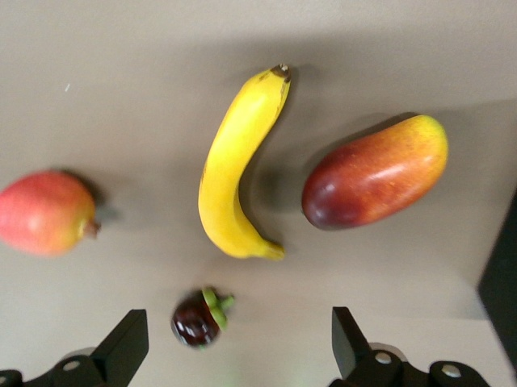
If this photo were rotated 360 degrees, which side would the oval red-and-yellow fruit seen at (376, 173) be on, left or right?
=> right
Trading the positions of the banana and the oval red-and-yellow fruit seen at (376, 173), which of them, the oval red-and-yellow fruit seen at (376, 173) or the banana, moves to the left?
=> the oval red-and-yellow fruit
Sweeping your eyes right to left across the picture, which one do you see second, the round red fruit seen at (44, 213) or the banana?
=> the round red fruit
